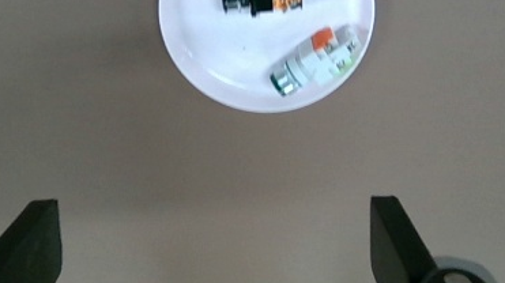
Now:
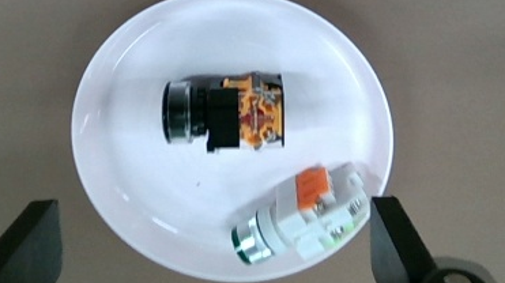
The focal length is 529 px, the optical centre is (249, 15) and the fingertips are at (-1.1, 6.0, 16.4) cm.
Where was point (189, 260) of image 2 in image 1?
[242, 99]
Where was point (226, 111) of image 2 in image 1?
out of view
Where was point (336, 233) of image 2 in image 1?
[340, 65]
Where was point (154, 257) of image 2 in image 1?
[218, 99]
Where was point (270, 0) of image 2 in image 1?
out of view
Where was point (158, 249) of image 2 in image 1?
[220, 93]
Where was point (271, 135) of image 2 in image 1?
[293, 2]
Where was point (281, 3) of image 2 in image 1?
out of view
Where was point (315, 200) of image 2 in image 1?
[325, 44]
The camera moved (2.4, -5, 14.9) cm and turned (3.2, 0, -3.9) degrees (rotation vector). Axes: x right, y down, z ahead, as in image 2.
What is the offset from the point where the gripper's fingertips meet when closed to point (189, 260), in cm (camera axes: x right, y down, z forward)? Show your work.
In image 1: (242, 99)
Lens distortion: small
Corrected for the turn = (242, 99) rotated by (-3.2, 0, 3.9) degrees = (235, 129)
Parallax in y = 129 - 260 = -131 px
Pixels from centre = 129 - 15 = 114 px
Depth = (focal length * move down - pixels from centre * move ahead) / parallax = (529 * (-5) - 114 * 14.9) / (-131) = (-2645 - 1698.6) / (-131) = -4343.6 / (-131) = 33.2 cm
Right of the camera ≈ -3.8 cm
Down from the camera ≈ 15.5 cm
Offset = (right, down, depth) - fingertips = (-3.8, 15.5, 33.2) - (-1.1, 6.0, 16.4) = (-2.7, 9.5, 16.8) cm
Between the fingers? no
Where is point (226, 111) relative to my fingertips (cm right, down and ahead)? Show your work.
In image 1: out of view, so can't triangulate
Depth ≈ 28.2 cm
Right of the camera = (x - centre x) * depth / focal length = (226 - 249) * 28.2 / 529 = -1.2 cm
Down from the camera = (y - centre y) * depth / focal length = (111 - 15) * 28.2 / 529 = 5.1 cm
Offset = (right, down, depth) - fingertips = (-1.2, 5.1, 28.2) - (-1.1, 6.0, 16.4) = (-0.1, -0.9, 11.8) cm
Between the fingers? no
